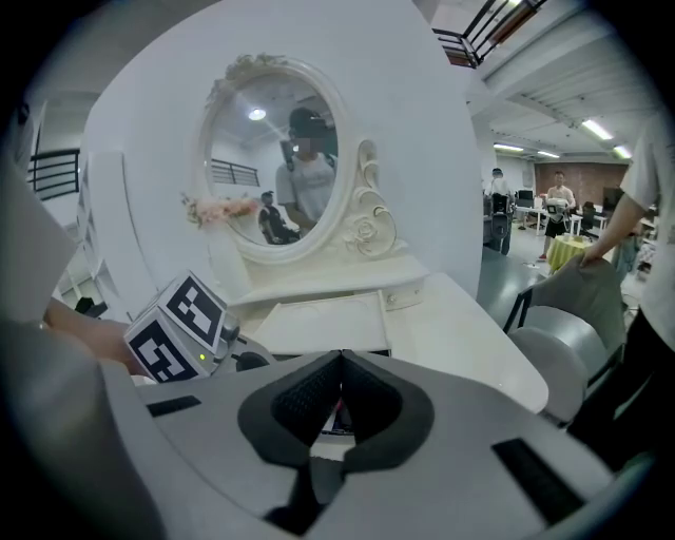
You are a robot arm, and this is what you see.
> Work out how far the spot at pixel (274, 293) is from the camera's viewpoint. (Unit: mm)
About 403mm.
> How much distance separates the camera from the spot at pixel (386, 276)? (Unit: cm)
Around 35.3cm.
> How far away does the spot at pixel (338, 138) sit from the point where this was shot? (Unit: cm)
34.3cm.
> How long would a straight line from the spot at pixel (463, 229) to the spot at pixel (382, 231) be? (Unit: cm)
Approximately 27.1cm.
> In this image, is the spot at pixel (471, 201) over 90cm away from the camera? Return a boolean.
false
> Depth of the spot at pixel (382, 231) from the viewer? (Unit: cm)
Roughly 41.3cm.
